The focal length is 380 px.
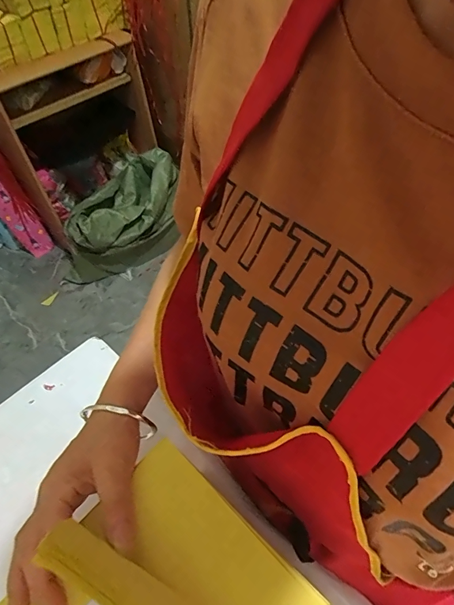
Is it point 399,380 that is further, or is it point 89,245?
point 89,245

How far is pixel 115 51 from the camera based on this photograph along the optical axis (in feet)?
5.39

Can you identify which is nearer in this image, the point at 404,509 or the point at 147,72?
the point at 404,509

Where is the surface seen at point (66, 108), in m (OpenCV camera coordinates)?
(-0.667, -0.808, 1.587)

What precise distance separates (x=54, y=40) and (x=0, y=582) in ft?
5.71

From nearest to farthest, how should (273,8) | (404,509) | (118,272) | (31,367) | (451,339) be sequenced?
(451,339)
(404,509)
(273,8)
(31,367)
(118,272)

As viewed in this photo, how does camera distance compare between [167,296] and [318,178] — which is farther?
[167,296]

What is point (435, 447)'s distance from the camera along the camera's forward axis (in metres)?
0.14

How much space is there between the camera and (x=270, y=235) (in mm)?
173

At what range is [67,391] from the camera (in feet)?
1.57

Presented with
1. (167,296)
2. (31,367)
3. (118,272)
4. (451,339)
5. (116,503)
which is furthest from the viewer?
(118,272)

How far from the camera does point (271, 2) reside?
0.18 metres

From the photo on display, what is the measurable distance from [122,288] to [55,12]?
1105 millimetres

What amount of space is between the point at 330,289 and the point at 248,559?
196 mm

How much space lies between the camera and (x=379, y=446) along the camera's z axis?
0.15 metres

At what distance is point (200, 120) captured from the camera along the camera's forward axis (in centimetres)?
22.0

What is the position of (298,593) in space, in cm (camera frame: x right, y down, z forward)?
(4.4, 17.9, 23.5)

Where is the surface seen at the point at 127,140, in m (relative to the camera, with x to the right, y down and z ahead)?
(-0.508, -0.827, 1.953)

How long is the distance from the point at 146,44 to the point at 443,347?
1964 mm

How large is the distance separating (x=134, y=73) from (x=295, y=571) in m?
1.95

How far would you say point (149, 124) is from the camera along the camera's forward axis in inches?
73.51

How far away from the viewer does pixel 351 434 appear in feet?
0.54

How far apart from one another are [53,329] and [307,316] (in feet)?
5.62
